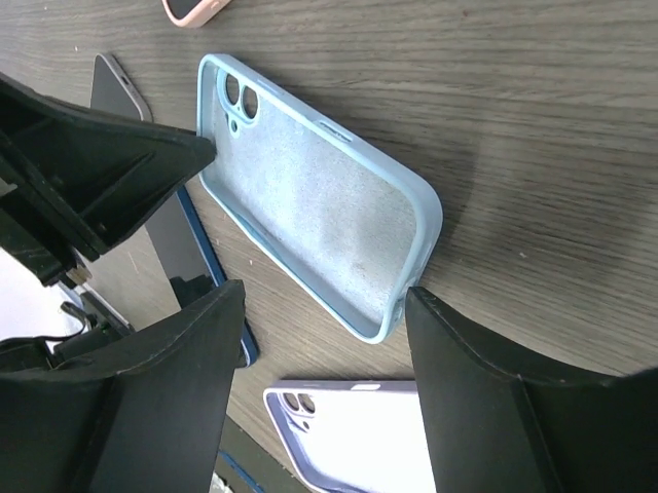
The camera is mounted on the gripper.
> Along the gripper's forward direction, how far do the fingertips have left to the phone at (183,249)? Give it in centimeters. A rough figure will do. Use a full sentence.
The fingertips would come level with the phone at (183,249) after a forward move of 10 centimeters.
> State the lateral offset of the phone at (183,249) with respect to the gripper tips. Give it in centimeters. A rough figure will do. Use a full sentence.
To line the gripper up with the phone at (183,249), it needs to move 10 centimeters left.
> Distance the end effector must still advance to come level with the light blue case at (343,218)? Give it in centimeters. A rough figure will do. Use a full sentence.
The forward distance from the fingertips along the gripper's pointing direction to the light blue case at (343,218) is 4 centimeters.
